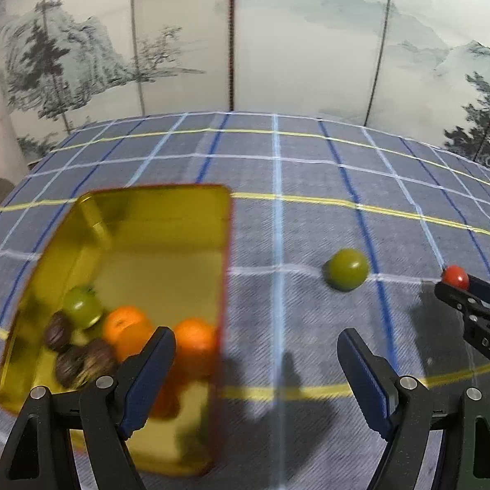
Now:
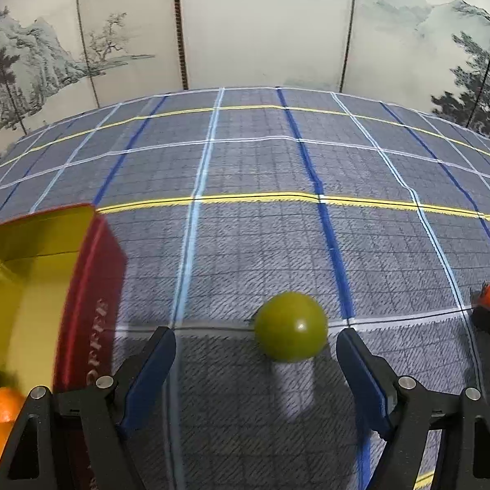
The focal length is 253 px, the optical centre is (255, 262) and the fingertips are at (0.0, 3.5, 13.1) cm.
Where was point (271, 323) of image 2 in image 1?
[338, 262]
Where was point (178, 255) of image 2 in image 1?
[271, 229]
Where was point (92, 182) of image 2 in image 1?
[186, 174]
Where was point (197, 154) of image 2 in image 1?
[270, 166]
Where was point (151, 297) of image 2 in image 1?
[257, 251]
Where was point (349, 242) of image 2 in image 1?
[376, 233]
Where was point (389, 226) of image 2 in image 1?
[401, 227]
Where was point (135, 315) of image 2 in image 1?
[246, 261]
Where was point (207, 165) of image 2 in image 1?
[280, 175]
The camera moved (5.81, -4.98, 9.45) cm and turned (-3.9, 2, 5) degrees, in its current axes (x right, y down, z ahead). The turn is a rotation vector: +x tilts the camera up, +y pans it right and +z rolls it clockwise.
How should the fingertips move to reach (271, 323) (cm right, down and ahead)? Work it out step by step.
Same point in image 1: (338, 262)
Lens distortion: small
Without the rotation = (338, 262) rotated by (3.9, -2, -5) degrees = (328, 238)
Parallax in y = 238 - 323 = -85 px
Pixels from centre = 238 - 262 = -24 px
Depth = (focal length × move down - pixels from centre × move ahead) / parallax = (253 × (-4.98) - (-24) × 9.45) / (-85) = (-1259.94 - (-226.8)) / (-85) = -1033.14 / (-85) = 12.2 cm
Right of the camera = (x - centre x) × depth / focal length = (271 - 255) × 12.2 / 253 = 0.8 cm
Down from the camera = (y - centre y) × depth / focal length = (323 - 262) × 12.2 / 253 = 2.9 cm
From the fingertips = (right, down, depth) - fingertips = (0.8, 2.9, 12.2) - (0.0, 3.5, 13.1) = (0.8, -0.6, -0.9) cm
If I closed now, would that point be between the fingertips? yes
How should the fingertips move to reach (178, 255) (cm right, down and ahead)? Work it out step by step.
Same point in image 1: (271, 229)
Lens distortion: small
Without the rotation = (271, 229) rotated by (3.9, -2, -5) degrees = (259, 210)
Parallax in x = 259 - 178 = 81 px
Pixels from centre = 259 - 255 = 4 px
Depth = (focal length × move right - pixels from centre × move ahead) / parallax = (253 × 5.81 - 4 × 9.45) / 81 = (1469.93 - 37.8) / 81 = 1432.13 / 81 = 17.7 cm
Right of the camera = (x - centre x) × depth / focal length = (178 - 255) × 17.7 / 253 = -5.4 cm
Down from the camera = (y - centre y) × depth / focal length = (255 - 262) × 17.7 / 253 = -0.5 cm
From the fingertips = (right, down, depth) - fingertips = (-5.4, -0.5, 17.7) - (0.0, 3.5, 13.1) = (-5.4, -4.0, 4.6) cm
If I closed now, would that point be between the fingertips? no
